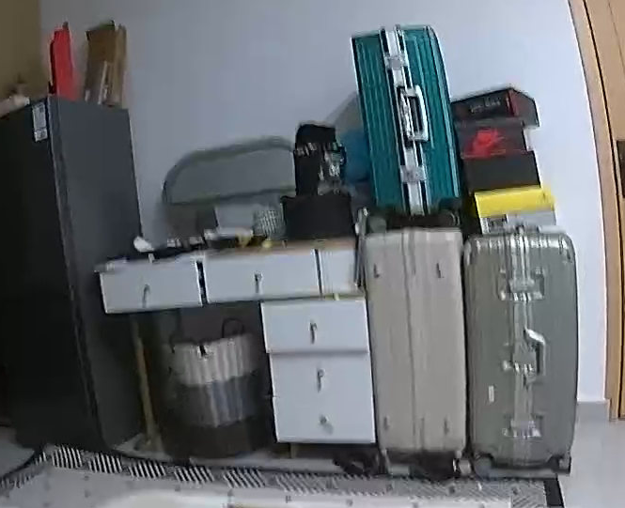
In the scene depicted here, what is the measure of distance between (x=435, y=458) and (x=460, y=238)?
79.0 cm

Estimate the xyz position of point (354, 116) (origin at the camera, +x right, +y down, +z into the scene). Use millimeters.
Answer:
(191, -597, 2460)

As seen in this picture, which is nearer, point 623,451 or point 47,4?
point 623,451

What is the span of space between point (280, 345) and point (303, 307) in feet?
0.561

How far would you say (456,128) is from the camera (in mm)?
2122

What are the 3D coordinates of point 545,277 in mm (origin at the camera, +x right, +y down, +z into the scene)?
(767, 50, 1797)

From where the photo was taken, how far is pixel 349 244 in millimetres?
2026

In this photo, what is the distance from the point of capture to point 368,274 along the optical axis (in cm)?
199.5

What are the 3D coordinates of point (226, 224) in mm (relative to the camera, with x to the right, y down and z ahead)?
(-373, -130, 2510)

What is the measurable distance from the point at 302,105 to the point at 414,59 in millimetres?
630

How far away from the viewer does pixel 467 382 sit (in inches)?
75.58

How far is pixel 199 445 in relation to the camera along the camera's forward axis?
2221mm

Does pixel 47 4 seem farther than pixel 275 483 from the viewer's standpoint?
Yes

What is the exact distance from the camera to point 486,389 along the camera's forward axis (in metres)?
1.878

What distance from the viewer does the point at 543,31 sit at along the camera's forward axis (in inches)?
88.77

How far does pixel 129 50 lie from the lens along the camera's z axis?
9.046ft

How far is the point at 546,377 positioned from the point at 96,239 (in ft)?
6.254

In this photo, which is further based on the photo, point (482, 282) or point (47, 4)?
point (47, 4)

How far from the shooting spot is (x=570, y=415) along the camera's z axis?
1.799 meters

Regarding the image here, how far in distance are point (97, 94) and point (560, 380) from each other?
2.434 metres

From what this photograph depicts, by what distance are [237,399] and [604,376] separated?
158.8 cm
